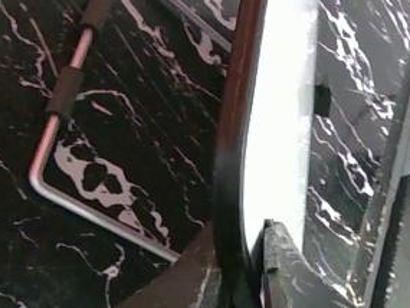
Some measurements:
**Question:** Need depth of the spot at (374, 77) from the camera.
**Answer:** 525 millimetres, roughly.

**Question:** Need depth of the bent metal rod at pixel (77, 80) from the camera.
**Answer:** 261 millimetres, roughly.

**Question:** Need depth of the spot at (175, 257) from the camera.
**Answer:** 272 millimetres, roughly.

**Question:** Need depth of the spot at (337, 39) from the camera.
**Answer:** 490 millimetres, roughly.

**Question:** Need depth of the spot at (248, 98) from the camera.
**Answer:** 117 millimetres, roughly.

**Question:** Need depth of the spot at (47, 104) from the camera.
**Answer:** 250 millimetres, roughly.

